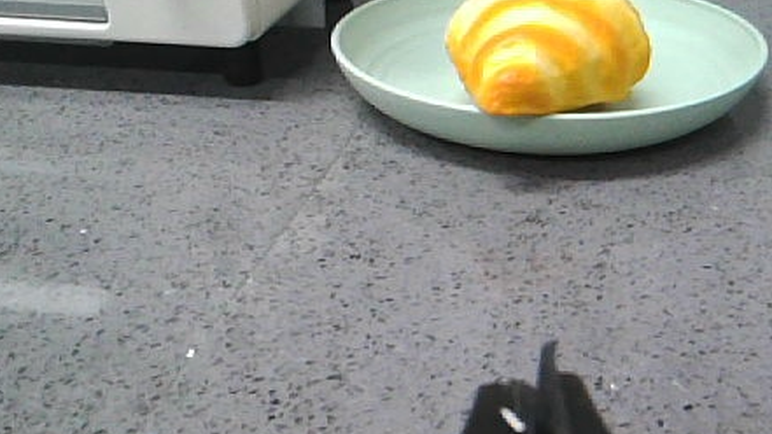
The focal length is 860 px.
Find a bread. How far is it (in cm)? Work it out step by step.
Position in the image: (550, 39)
Endpoints: (452, 59), (641, 21)
Apparent size = sqrt((641 - 452)**2 + (59 - 21)**2) = 193 px
Real size ~ 7.6 cm
Depth = focal length * real size / apparent size = 860 * 7.6 / 193 = 33.9 cm
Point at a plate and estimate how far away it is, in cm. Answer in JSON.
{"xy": [387, 42], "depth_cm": 41.9}
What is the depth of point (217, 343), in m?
0.242
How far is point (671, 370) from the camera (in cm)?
23.5
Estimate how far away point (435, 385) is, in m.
0.228
